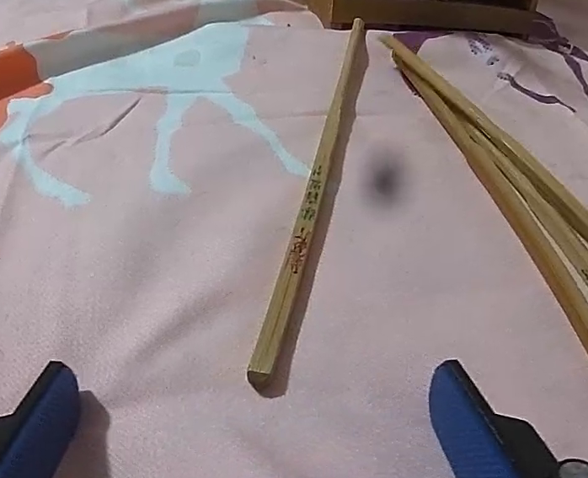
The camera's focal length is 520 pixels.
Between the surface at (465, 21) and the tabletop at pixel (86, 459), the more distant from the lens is the surface at (465, 21).
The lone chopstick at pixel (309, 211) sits 16.6 centimeters from the camera.
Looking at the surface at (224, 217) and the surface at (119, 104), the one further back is the surface at (119, 104).
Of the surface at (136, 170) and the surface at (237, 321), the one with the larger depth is the surface at (136, 170).
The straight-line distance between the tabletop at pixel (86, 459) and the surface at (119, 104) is 15.4 centimeters.
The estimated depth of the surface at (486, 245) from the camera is 16.1 centimeters.
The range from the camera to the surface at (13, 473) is 7.2 centimeters.
